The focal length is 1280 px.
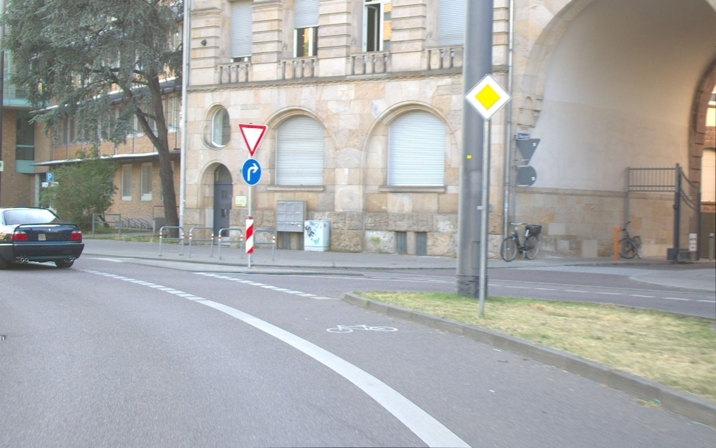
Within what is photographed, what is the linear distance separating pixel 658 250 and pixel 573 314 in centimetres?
2586

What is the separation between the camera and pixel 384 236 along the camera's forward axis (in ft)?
130

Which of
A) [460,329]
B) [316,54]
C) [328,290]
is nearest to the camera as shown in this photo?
[460,329]

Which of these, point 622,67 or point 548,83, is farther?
point 622,67

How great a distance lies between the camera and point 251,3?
145 feet

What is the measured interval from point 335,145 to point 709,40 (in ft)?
43.3

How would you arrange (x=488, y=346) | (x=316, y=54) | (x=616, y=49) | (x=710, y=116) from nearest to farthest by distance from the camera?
(x=488, y=346), (x=616, y=49), (x=710, y=116), (x=316, y=54)

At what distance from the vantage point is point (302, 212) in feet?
137

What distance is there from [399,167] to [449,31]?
174 inches

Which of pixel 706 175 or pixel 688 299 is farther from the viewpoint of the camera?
pixel 706 175

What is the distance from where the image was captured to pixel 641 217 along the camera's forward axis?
42.1 meters

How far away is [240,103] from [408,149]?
713 cm

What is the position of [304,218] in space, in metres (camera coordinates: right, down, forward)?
(-1.68, -0.03, 41.61)

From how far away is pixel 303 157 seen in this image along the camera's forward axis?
42426 mm

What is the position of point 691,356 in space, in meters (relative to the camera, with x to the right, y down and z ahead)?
(3.36, 1.36, 12.75)

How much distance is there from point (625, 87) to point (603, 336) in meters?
27.0

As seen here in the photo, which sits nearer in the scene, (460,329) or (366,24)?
(460,329)

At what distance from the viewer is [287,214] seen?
4229 cm

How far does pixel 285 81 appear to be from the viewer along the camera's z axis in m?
42.2

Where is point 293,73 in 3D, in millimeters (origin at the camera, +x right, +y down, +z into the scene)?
(-2040, -4771, 42151)

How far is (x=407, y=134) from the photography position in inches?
1561

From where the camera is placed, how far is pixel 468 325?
14701mm

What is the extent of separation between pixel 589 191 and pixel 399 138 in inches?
240
